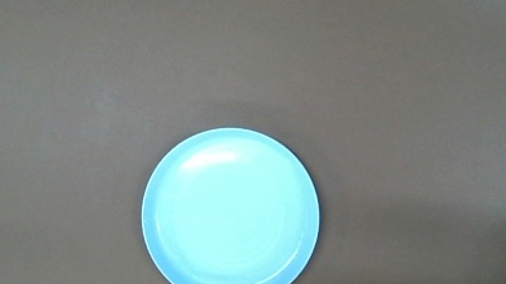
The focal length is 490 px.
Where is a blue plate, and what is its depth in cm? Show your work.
Pixel: (231, 216)
Opposite edges: (141, 217), (320, 217)
Apparent size = 320 - 141 = 179 px
Physical size: about 18.8 cm
Depth = focal length * physical size / apparent size = 490 * 18.8 / 179 = 51.5 cm
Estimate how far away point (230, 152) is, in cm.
51.3
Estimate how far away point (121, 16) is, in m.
0.524
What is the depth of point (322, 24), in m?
0.510
